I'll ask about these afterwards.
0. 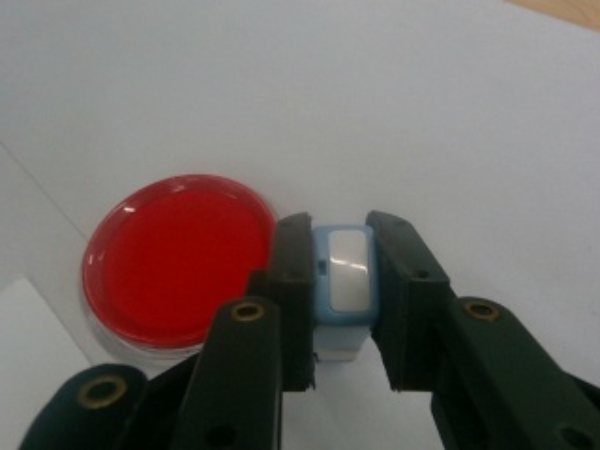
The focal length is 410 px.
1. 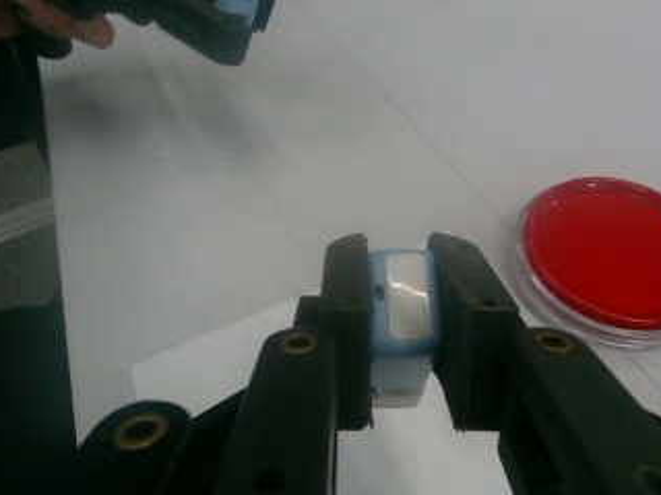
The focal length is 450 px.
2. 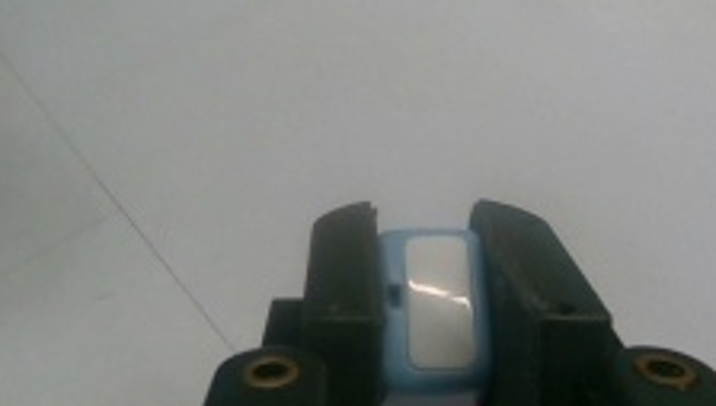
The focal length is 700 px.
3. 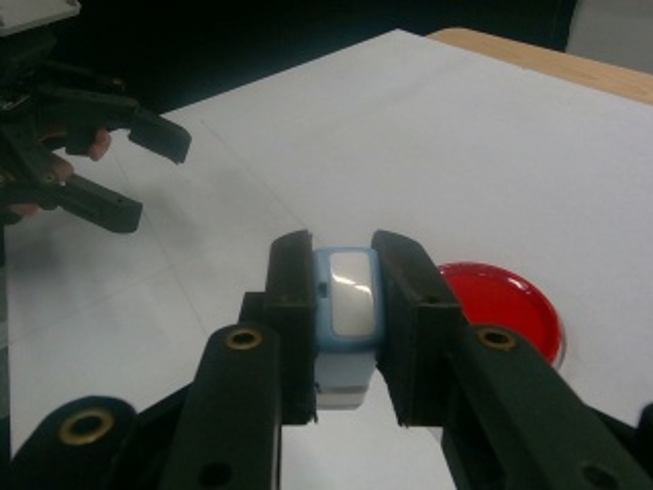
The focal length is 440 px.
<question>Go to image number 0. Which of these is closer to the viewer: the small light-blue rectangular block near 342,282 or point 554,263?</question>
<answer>the small light-blue rectangular block near 342,282</answer>
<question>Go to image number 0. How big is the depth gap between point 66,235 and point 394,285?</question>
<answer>10.2 centimetres</answer>
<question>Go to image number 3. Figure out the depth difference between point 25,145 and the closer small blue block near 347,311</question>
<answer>13.5 centimetres</answer>
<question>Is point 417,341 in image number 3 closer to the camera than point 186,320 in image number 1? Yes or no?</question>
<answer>yes</answer>
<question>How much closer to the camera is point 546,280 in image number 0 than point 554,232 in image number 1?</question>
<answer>3.0 centimetres</answer>
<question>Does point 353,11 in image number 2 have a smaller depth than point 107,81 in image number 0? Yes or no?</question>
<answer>no</answer>
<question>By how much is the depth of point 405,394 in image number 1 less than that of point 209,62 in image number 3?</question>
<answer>55.6 centimetres</answer>
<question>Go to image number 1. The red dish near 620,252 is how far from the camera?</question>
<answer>17.6 centimetres</answer>
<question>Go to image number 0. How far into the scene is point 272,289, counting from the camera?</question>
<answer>7.7 centimetres</answer>
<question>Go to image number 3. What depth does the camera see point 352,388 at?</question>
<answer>9.9 centimetres</answer>
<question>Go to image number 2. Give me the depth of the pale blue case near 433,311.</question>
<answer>8.8 centimetres</answer>
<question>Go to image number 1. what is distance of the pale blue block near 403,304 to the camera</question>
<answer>8.9 centimetres</answer>
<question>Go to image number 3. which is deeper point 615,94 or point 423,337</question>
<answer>point 615,94</answer>
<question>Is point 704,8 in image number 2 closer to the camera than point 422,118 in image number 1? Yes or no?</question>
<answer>no</answer>
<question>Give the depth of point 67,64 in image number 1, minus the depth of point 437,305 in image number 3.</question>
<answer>25.5 centimetres</answer>
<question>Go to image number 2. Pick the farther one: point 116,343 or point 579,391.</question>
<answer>point 116,343</answer>
